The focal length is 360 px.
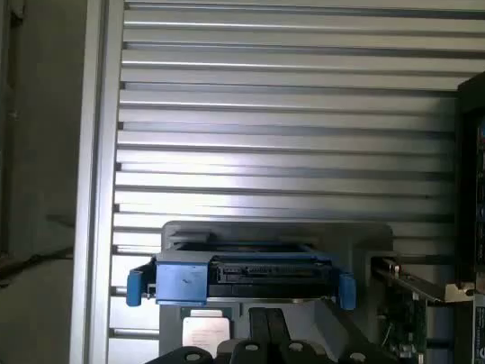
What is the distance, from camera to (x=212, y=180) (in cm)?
34.3

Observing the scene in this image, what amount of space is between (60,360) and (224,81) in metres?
1.23

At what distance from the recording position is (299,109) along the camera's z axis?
34.6 centimetres

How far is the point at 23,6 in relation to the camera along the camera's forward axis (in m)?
1.21

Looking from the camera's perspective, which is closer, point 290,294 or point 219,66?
point 290,294

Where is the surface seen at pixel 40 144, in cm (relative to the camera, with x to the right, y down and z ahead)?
(-69.5, -12.8, 119.8)

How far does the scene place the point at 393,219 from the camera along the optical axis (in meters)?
0.34

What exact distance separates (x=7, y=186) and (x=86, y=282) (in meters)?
1.07

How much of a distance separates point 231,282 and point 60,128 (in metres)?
1.21

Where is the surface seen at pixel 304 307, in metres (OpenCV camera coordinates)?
(0.058, 0.117, 0.330)

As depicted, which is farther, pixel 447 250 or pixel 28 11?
pixel 28 11

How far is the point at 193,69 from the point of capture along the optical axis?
0.35 meters

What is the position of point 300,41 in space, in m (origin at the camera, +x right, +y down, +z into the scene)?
(0.057, -0.138, 0.347)

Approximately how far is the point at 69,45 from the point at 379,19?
3.887 ft

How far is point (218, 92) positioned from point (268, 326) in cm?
26.2

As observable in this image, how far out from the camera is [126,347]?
0.34 m

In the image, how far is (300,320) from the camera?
12.97 inches

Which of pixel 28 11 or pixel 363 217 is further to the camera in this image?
pixel 28 11

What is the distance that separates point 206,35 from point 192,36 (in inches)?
0.56

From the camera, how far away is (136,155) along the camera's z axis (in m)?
0.34

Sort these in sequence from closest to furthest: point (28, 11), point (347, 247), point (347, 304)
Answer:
point (347, 304), point (347, 247), point (28, 11)

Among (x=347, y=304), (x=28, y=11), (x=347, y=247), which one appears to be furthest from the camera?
(x=28, y=11)

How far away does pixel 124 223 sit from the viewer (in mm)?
342
